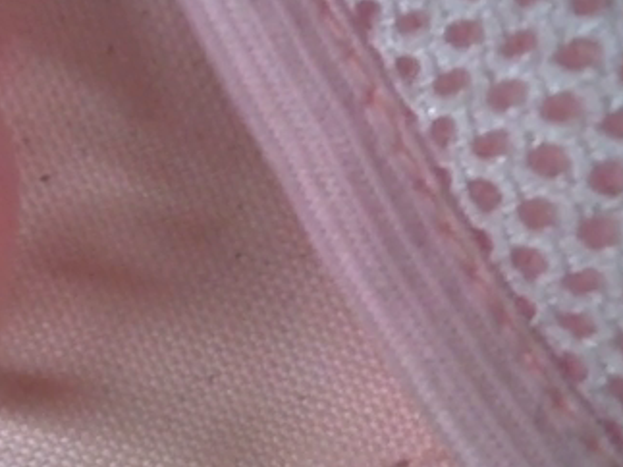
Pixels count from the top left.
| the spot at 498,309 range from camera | 61mm. |
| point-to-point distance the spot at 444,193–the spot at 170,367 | 36mm. |
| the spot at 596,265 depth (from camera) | 56mm. |
